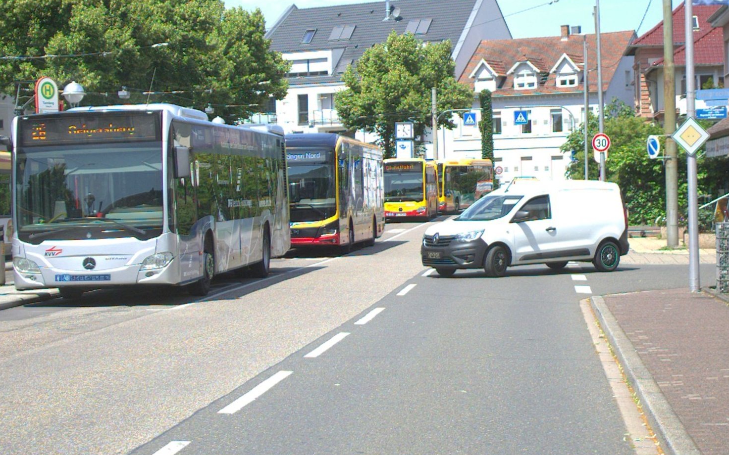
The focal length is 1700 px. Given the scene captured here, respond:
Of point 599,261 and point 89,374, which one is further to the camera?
point 599,261

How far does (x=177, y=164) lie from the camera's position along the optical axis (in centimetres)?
2506

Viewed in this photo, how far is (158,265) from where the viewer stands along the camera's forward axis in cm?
2511

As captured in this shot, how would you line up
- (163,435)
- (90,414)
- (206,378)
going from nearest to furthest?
(163,435)
(90,414)
(206,378)

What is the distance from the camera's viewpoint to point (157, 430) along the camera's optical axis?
11138 millimetres

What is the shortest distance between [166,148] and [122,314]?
3.35 meters

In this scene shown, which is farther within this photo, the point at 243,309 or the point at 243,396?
the point at 243,309

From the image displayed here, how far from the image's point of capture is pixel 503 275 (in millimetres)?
31688

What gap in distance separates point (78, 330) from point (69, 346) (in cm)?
255

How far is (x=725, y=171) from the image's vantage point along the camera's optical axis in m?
53.5

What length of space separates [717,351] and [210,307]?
31.4ft

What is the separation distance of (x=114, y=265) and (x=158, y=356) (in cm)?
888

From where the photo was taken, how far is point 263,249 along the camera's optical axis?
31.5m

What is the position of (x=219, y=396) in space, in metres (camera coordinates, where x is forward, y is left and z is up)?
(12.95, 1.11, -1.28)

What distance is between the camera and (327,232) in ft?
146

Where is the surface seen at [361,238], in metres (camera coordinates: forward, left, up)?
(46.42, 0.08, -0.31)

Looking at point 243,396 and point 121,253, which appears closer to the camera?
point 243,396

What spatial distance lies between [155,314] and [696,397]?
1172 centimetres

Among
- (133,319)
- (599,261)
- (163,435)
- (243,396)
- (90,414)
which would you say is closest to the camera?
(163,435)

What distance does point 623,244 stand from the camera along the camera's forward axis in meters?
33.3

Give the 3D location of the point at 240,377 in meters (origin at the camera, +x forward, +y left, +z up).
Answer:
(14.32, 1.05, -1.26)

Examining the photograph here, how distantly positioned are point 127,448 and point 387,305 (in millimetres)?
13833

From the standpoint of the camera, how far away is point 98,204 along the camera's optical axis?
27.1 meters
